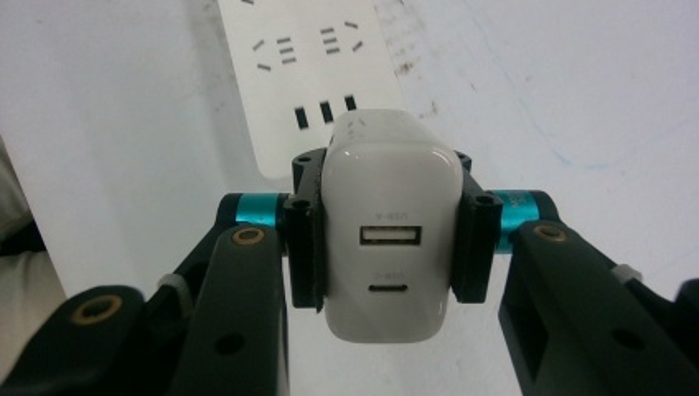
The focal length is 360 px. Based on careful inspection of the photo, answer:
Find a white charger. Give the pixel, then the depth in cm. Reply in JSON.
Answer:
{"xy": [389, 236], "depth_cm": 8.5}

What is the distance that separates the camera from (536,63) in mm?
240

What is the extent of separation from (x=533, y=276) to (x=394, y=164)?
0.035m

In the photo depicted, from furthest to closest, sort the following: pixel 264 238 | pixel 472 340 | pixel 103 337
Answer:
pixel 472 340 > pixel 264 238 > pixel 103 337

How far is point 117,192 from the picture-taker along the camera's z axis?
8.31 inches

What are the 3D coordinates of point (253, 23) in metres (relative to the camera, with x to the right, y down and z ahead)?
(-0.054, -0.098, 0.201)

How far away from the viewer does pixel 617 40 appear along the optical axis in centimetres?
24.7

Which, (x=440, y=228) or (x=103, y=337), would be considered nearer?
(x=103, y=337)

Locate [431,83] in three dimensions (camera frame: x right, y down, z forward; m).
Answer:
(0.054, -0.074, 0.233)

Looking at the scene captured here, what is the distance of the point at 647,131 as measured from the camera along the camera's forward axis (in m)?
0.237

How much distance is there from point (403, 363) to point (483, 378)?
4.8 cm

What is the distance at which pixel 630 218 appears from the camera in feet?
0.744

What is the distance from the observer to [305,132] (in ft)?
0.632

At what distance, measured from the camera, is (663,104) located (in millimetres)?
241

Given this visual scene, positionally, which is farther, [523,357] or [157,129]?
[157,129]

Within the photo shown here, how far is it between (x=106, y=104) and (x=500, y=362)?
283mm

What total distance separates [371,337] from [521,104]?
0.659 feet

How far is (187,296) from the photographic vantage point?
0.071 m
